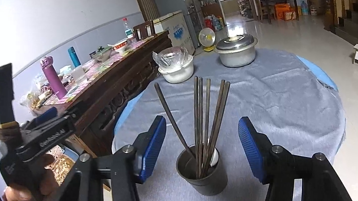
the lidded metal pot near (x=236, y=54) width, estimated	17 cm.
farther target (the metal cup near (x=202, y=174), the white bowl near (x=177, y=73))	The white bowl.
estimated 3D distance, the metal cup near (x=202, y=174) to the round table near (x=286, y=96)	36 cm.
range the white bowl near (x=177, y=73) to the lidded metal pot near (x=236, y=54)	28 cm.
